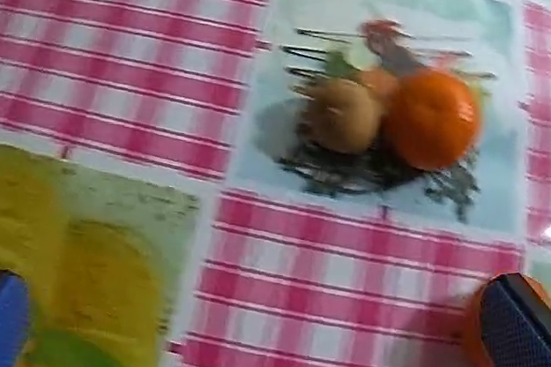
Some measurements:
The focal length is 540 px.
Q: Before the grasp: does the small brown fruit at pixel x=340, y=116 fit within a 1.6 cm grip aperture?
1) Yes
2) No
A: 2
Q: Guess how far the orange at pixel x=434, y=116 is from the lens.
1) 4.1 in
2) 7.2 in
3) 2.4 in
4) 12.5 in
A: 2
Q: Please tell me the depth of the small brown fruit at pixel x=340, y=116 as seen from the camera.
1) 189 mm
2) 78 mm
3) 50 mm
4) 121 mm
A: 1
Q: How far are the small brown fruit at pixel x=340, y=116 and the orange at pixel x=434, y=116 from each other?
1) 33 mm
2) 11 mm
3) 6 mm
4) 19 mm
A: 1
